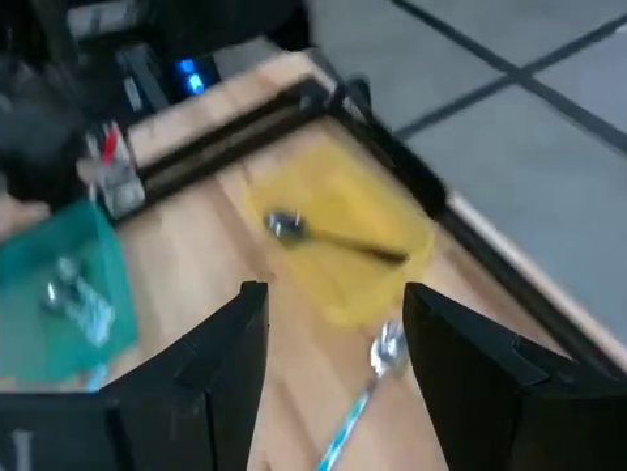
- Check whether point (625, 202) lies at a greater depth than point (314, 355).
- yes
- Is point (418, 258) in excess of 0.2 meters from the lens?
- yes
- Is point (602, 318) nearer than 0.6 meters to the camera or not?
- no
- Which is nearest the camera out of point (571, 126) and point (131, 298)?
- point (131, 298)
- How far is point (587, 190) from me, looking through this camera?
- about 1.418 meters
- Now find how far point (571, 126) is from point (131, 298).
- about 1.665 meters
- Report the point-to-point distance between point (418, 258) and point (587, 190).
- about 1.321 meters
